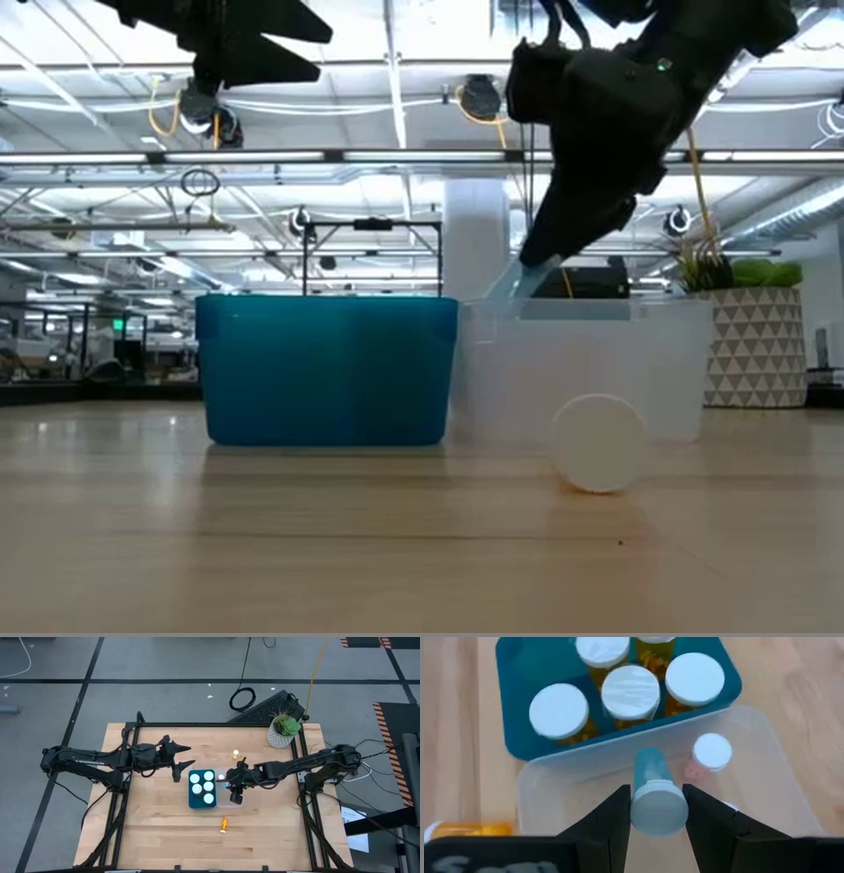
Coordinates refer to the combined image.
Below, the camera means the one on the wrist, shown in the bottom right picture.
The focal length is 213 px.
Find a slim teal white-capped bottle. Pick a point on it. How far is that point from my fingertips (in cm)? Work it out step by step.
Where the fingertips would meet: at (655, 792), depth ≈ 10.9 cm
Slim teal white-capped bottle: at (653, 791), depth ≈ 8.7 cm
Forward = object depth − fingertip depth = 8.7 − 10.9 = -2.2 cm
Right of the fingertips ≈ -0.3 cm
Down from the fingertips ≈ -0.4 cm
Total distance = √(forward² + right² + down²) = √((-2.2)² + (-0.3)² + (-0.4)²) = 2.3 cm
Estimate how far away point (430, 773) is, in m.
0.223
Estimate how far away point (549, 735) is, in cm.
15.5
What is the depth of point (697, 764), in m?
0.153
